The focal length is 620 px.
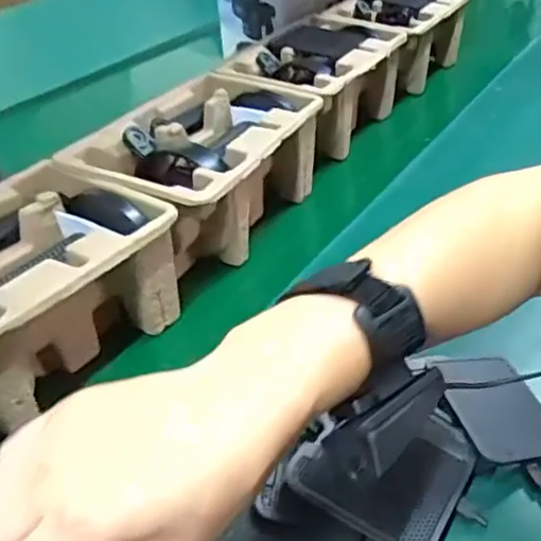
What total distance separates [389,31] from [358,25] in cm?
4.7

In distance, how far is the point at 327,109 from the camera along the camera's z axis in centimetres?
69.2

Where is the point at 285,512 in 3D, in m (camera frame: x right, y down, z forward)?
(0.012, 0.145, 0.372)

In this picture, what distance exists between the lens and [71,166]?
22.23 inches

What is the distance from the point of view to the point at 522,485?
1.275 ft

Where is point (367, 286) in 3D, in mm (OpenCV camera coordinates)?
(44, 8, 270)

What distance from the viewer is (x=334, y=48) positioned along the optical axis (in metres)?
0.762

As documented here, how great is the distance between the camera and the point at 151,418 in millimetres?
261

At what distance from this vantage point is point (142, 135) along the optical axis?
61.2cm

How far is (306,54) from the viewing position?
76.2cm

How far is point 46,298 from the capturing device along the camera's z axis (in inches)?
17.21

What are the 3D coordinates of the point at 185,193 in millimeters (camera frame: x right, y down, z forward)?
(-60, -59, 521)

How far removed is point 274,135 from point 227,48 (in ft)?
1.546

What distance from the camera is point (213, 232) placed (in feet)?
2.001
